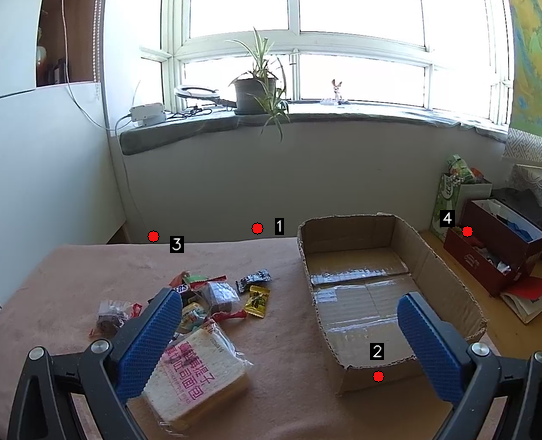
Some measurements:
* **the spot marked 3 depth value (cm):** 89.8
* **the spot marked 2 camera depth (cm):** 17.8
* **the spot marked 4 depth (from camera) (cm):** 72.4
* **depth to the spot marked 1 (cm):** 89.1
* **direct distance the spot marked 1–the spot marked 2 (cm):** 73.3
